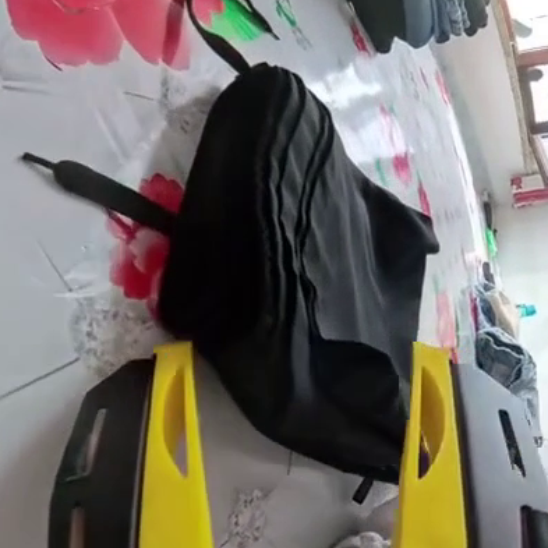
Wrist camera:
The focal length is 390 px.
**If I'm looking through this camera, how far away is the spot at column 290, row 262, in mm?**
Approx. 200 mm.

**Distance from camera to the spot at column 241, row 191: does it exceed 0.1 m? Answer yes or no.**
Yes.

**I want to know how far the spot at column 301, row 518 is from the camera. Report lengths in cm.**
Approx. 24.7 cm.

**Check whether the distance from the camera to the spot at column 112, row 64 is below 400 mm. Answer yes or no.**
Yes.

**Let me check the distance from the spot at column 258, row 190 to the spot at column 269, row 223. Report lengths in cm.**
Approx. 2.0 cm.

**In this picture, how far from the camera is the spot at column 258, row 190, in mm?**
Approx. 202 mm.

